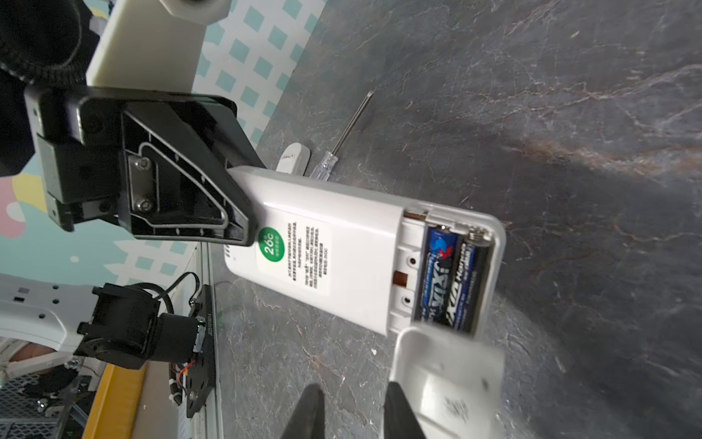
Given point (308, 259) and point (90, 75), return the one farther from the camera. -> point (90, 75)
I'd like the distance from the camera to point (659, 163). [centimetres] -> 12.4
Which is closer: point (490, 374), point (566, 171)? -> point (490, 374)
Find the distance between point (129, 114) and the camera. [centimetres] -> 14.1
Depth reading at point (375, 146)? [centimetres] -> 28.7
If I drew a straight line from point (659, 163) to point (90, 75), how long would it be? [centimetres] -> 25.6
